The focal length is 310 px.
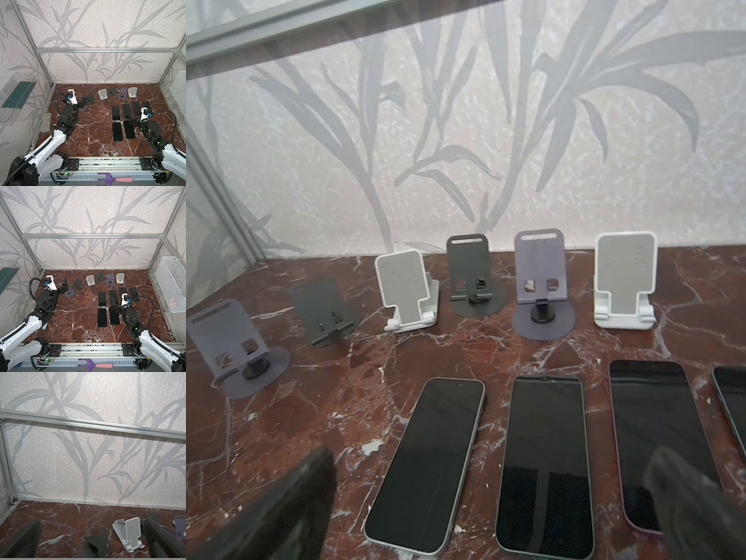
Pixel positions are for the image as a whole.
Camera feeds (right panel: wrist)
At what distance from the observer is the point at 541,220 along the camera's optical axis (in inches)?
22.78

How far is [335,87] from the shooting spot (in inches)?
22.60

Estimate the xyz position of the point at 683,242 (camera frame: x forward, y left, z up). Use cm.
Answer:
(51.6, -37.3, 6.0)

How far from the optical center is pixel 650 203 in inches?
19.81

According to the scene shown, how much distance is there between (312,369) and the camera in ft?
1.436

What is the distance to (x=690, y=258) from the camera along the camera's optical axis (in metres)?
0.448

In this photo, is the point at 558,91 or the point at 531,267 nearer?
the point at 531,267

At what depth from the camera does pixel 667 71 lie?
41.4cm

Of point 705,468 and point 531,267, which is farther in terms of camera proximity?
point 531,267

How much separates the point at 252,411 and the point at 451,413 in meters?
0.255

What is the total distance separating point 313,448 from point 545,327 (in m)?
0.287

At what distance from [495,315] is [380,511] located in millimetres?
249

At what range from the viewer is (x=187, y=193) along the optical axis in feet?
2.412

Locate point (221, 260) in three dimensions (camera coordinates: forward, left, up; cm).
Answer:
(79.9, 57.9, 4.4)

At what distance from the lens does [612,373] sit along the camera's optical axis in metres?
0.311

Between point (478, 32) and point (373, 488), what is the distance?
1.813 ft
